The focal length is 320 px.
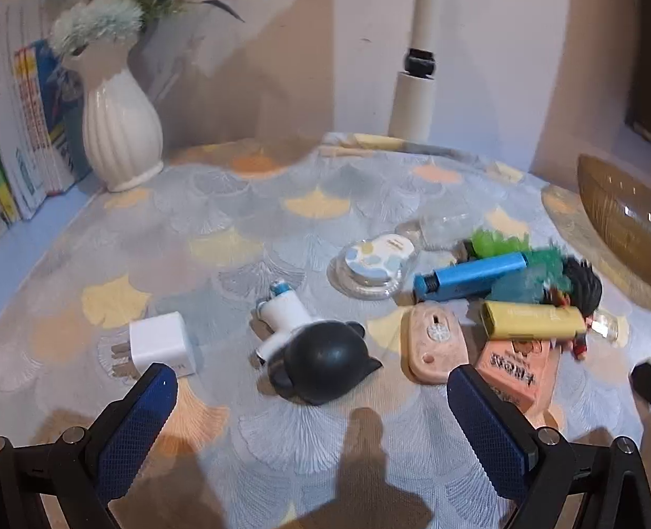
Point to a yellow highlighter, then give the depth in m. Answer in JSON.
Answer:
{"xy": [532, 319], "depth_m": 0.155}

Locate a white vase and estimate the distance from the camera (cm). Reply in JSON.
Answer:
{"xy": [122, 133], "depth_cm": 25.5}

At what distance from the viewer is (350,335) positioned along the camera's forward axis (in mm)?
140

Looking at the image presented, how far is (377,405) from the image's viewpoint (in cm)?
14.5

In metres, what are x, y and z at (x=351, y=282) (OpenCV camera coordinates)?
(0.016, 0.011, 0.203)

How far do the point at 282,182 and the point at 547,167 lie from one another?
44.1 cm

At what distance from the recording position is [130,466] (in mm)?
61

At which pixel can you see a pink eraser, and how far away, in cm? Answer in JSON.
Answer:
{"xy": [519, 375], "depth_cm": 13.9}

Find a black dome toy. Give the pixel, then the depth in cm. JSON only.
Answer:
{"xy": [325, 367], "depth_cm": 13.0}

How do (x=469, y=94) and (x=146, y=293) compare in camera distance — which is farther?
(x=469, y=94)

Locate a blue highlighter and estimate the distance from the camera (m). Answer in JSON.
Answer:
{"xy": [471, 276], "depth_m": 0.182}

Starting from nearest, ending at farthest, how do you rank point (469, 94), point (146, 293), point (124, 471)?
1. point (124, 471)
2. point (146, 293)
3. point (469, 94)

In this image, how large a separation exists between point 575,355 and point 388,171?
0.766 ft

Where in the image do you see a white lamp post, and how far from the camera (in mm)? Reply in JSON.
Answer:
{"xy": [414, 101], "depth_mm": 306}

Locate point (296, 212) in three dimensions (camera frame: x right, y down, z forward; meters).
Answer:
(-0.024, -0.043, 0.265)

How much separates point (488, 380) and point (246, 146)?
32.3 centimetres

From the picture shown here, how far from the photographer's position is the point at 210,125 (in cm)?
40.6

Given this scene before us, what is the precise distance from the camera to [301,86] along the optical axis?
1.233 ft

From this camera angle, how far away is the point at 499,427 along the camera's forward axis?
6.7 cm

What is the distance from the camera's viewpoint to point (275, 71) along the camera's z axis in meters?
0.36

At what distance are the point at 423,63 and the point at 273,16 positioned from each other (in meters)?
0.19

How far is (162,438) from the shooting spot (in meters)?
0.12

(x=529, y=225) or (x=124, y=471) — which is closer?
(x=124, y=471)
